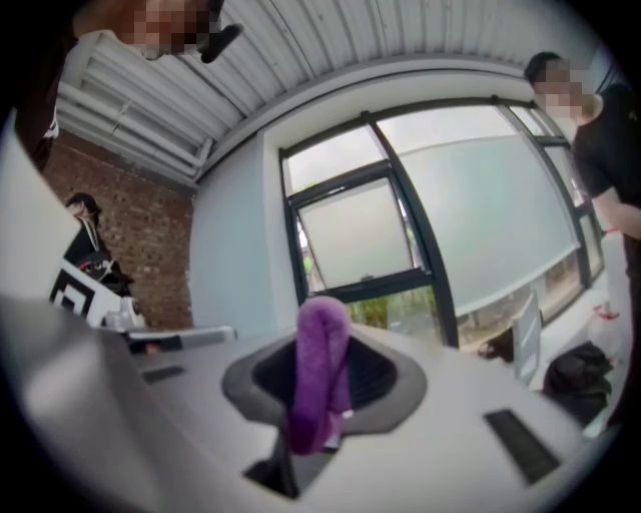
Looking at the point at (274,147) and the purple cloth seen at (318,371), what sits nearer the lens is the purple cloth seen at (318,371).
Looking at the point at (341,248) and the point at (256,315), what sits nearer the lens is the point at (256,315).
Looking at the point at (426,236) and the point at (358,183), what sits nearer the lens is the point at (426,236).
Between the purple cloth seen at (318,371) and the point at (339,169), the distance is 1332 mm.
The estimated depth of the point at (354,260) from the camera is 1190 mm.
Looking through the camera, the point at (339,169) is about 1161 mm away.
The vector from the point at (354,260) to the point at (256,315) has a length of 805 mm.
